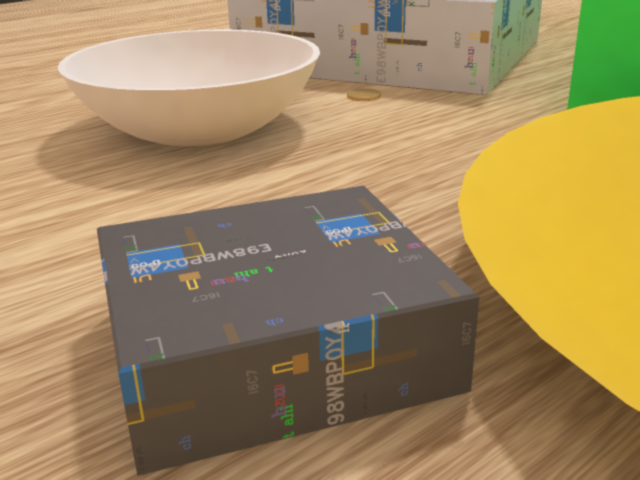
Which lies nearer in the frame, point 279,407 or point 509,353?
point 279,407

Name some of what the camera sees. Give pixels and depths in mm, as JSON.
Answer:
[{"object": "bowl", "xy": [191, 68], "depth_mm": 397}]

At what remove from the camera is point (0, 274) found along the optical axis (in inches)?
9.23

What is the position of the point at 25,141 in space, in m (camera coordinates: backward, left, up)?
(-0.351, 0.142, 0.047)

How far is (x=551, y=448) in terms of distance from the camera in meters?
0.16

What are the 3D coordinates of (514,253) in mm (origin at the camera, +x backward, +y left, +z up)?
(-196, -52, -4)

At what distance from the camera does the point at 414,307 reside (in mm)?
159

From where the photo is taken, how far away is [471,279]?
0.22 meters

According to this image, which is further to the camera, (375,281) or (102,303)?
(102,303)

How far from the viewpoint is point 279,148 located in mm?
333

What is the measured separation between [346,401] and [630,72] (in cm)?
25.8

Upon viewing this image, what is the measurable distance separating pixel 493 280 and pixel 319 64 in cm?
28.8

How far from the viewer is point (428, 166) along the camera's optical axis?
309 millimetres

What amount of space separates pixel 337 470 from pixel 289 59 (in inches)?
10.41

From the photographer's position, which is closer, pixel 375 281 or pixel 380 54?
pixel 375 281

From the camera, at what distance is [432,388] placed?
17.1 centimetres

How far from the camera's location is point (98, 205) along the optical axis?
0.28 meters

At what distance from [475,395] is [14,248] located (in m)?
0.17
